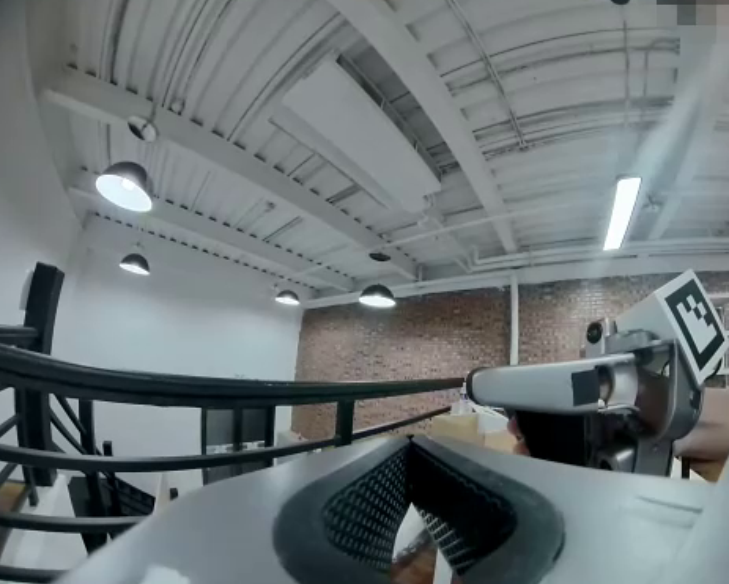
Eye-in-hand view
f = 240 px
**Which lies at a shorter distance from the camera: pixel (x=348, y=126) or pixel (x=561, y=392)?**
pixel (x=561, y=392)

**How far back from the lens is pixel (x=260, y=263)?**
17.9ft

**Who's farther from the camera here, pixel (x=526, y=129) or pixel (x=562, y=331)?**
pixel (x=562, y=331)

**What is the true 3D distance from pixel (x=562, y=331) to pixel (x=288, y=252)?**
16.0ft

